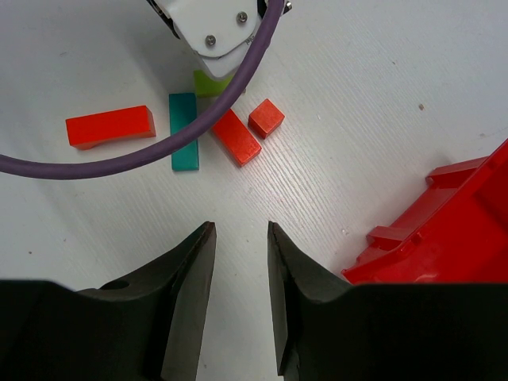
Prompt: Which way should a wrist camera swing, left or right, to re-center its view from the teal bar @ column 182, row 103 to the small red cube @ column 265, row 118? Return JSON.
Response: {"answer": "right"}

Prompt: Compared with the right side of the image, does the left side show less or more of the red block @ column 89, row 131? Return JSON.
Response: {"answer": "more"}

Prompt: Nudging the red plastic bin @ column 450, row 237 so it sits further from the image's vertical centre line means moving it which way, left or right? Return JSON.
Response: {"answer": "right"}

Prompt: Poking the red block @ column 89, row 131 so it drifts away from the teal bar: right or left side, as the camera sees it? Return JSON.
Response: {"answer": "right"}

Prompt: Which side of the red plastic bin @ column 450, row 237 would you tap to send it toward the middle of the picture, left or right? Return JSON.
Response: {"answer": "right"}

